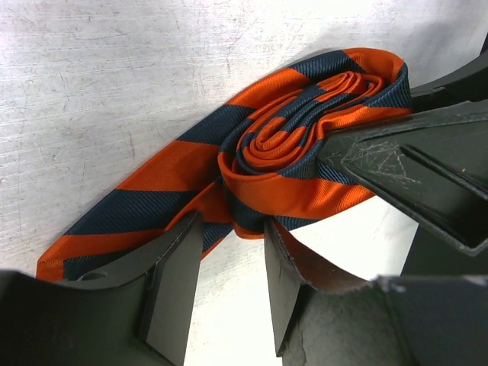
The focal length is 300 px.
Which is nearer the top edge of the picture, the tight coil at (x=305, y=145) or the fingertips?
the tight coil at (x=305, y=145)
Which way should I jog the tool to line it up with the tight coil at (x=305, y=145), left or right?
right
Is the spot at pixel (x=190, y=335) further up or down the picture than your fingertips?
down
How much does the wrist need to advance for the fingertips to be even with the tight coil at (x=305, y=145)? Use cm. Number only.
1.5
